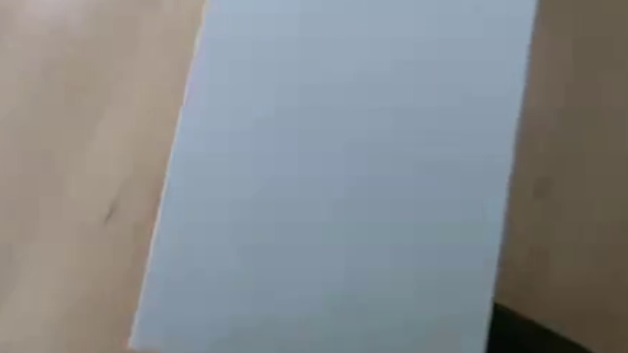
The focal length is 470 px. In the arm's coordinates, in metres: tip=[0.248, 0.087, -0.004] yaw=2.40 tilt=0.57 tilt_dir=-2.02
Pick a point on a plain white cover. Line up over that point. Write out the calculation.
Plain white cover: at (319, 284)
Where the gripper would land: (371, 312)
Gap right in the image ≈ -0.003 m
Gap up in the image ≈ 0.003 m
Image right, in the arm's axes = (cos(yaw), sin(yaw)) = (cos(2.40), sin(2.40)) = (-0.737, 0.675)
Image up, in the arm's axes = (-sin(yaw), cos(yaw)) = (-0.675, -0.737)
Move = gap right × image right + gap up × image up = -0.003 × (-0.737, 0.675) + 0.003 × (-0.675, -0.737) = (0.000, -0.004) m
Target = tip + move = (0.248, 0.087) + (0.000, -0.004) = (0.248, 0.083) m
Distance to move = √(0.000² + (-0.004)²) = 0.004 m
Lined up to begin with (within 0.02 m)? 0.004 < 0.02, so yes
